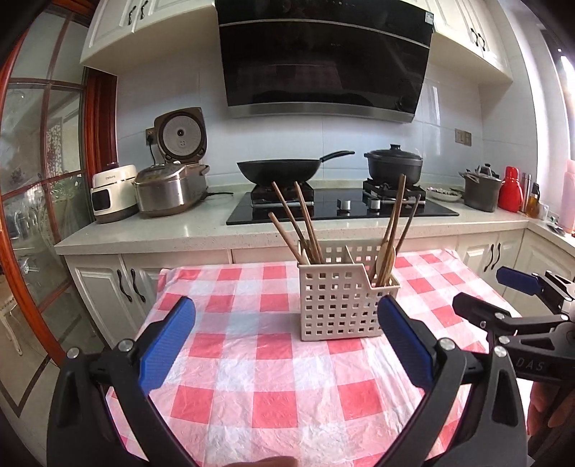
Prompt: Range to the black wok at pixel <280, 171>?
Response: Somewhere near 0.692 m.

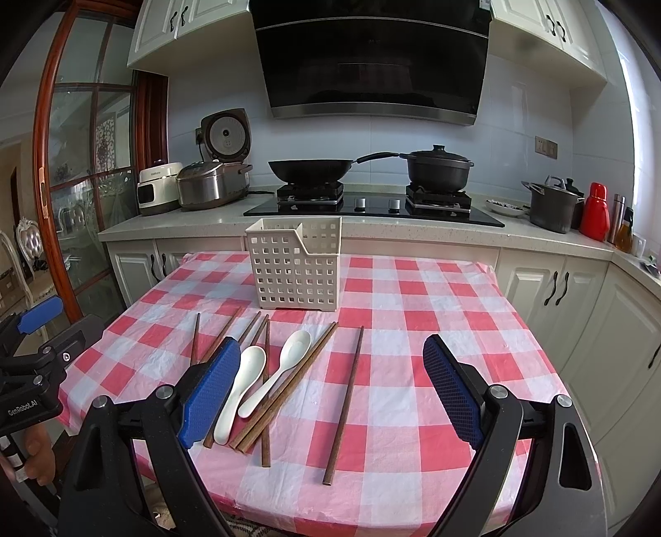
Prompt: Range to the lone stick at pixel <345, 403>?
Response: Somewhere near 0.265 m.

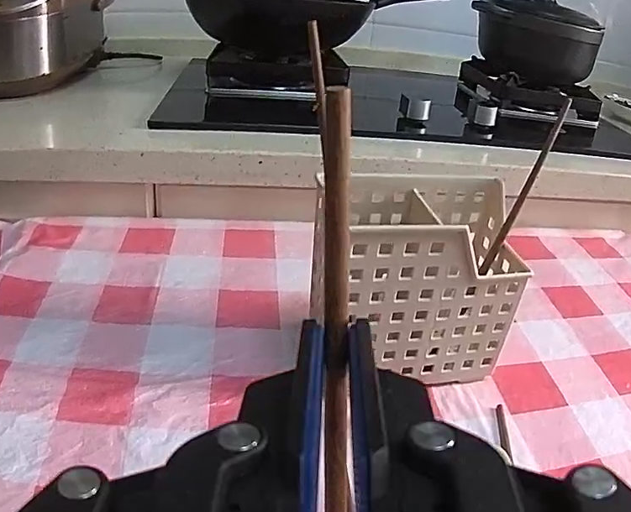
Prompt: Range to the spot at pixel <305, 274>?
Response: Somewhere near 0.526 m.

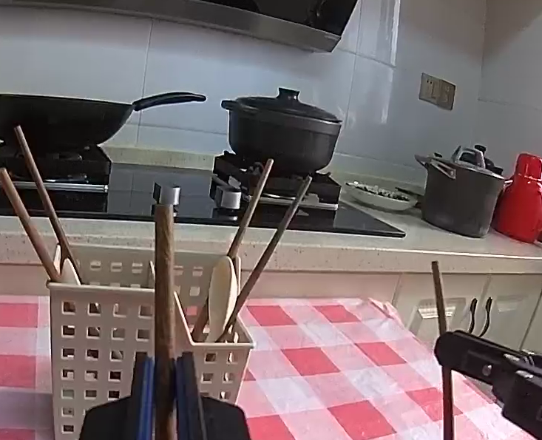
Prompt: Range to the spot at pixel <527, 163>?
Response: Somewhere near 1.159 m.

